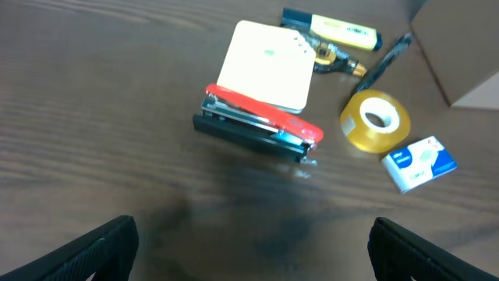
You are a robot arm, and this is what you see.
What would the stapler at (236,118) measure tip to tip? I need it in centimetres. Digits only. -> 9.6
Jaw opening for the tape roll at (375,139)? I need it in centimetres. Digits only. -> 5.2
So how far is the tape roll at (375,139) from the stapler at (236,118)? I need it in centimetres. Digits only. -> 11.6
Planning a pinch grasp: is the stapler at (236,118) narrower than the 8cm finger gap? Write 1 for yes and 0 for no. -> 1
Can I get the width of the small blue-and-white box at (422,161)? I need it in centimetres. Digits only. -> 3.1
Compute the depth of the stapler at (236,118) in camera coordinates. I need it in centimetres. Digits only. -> 20.0
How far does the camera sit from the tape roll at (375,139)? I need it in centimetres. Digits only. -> 20.8
